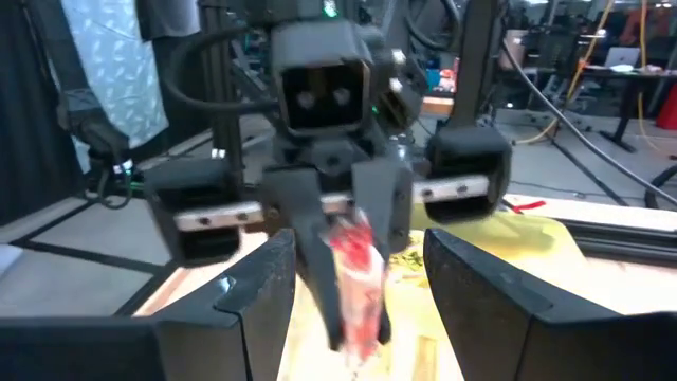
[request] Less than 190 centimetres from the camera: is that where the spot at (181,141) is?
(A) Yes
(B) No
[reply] (B)
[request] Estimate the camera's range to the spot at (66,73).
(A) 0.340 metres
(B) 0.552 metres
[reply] (B)
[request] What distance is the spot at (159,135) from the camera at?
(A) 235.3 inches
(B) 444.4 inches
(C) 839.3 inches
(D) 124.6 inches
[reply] (D)
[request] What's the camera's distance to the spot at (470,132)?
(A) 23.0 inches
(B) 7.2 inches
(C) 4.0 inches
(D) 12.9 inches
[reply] (B)
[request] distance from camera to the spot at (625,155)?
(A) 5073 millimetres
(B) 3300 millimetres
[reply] (B)
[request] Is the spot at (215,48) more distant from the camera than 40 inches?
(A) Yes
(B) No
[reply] (B)
